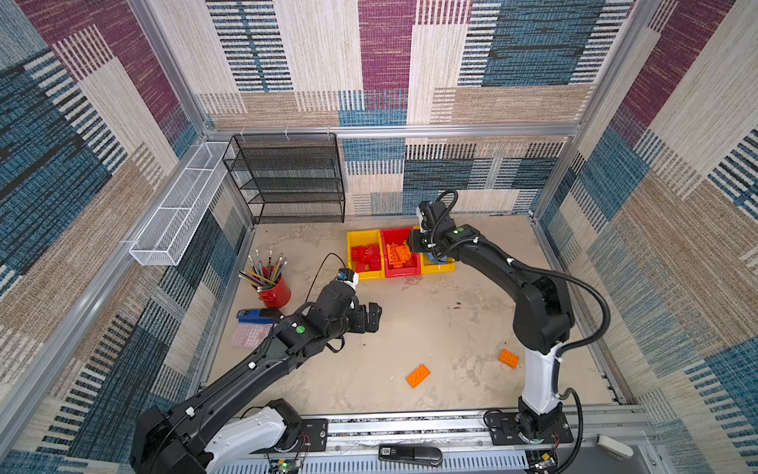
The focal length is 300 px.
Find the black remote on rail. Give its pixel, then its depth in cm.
(408, 454), 67.7 cm
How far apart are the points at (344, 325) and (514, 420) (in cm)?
51.3
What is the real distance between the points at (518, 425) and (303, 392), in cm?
56.0
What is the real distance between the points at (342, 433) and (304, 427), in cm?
9.7
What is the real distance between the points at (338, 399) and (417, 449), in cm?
24.1
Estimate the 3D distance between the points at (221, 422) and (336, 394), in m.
0.42
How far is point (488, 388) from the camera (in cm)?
82.1
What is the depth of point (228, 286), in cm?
109.0
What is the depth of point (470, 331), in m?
0.94
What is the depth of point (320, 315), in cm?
57.7
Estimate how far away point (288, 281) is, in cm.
106.6
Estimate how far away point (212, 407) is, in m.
0.43
